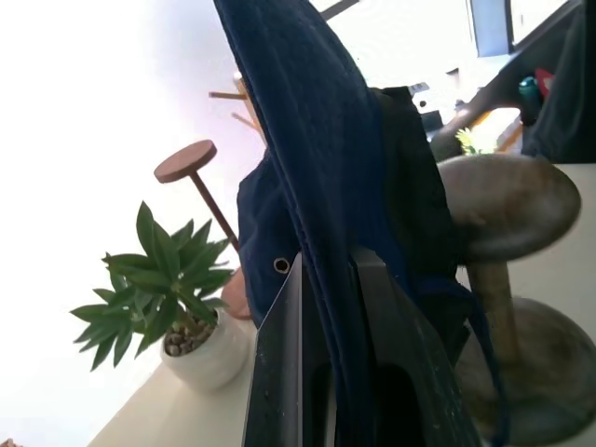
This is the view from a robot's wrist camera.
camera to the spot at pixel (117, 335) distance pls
Looks like 43.7 centimetres.
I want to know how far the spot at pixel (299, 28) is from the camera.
9.7 centimetres, roughly.
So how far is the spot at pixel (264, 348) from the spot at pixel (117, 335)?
My estimate is 44.2 centimetres.
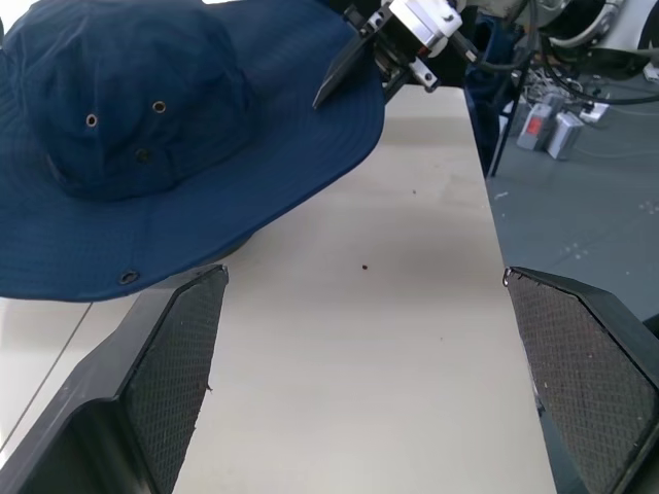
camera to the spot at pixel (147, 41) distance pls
Looks like 25.0 centimetres.
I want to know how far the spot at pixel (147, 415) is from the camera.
6.3 centimetres, roughly.
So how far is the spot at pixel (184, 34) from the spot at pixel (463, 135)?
My estimate is 41.9 centimetres.
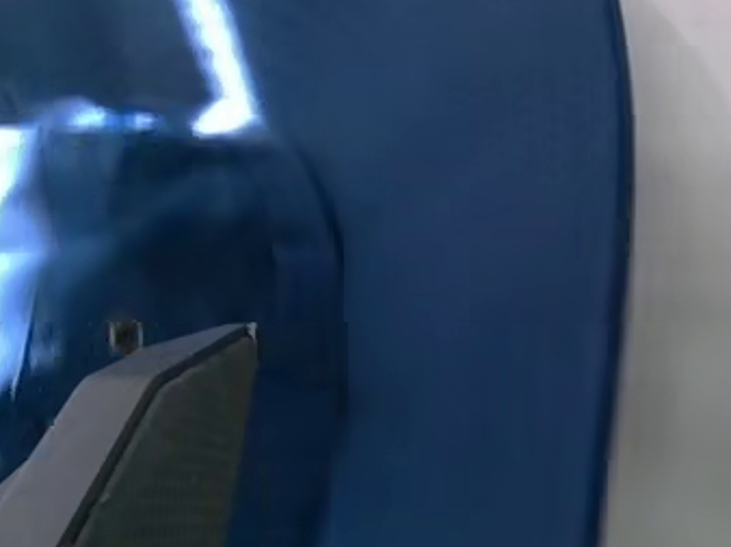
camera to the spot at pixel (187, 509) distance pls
Looks like 8.1 centimetres.
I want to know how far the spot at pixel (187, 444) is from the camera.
8.2 centimetres, roughly.
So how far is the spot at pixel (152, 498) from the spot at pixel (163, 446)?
My estimate is 0.5 centimetres.
